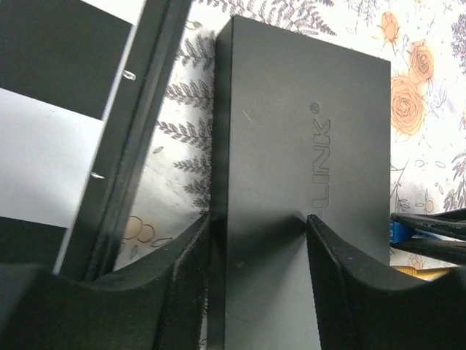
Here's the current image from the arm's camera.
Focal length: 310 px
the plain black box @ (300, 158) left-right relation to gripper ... right
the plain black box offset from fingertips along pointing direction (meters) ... 0.023
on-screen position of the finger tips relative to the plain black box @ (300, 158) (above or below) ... below
